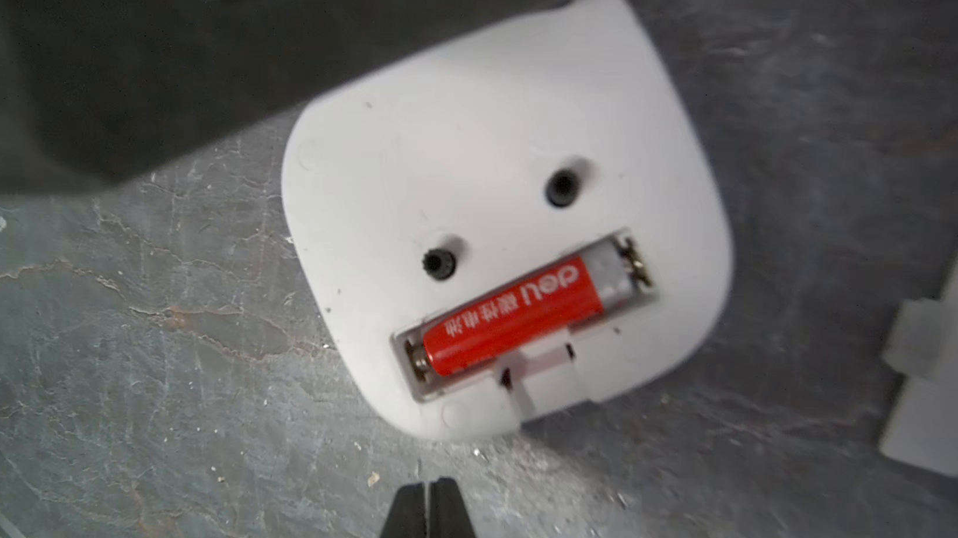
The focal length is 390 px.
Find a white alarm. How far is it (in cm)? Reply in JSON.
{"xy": [481, 196], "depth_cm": 9.0}
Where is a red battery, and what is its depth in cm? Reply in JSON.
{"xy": [513, 315], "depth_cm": 8.9}
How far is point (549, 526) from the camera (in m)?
0.130
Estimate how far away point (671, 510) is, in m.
0.119
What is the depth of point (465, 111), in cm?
8.9
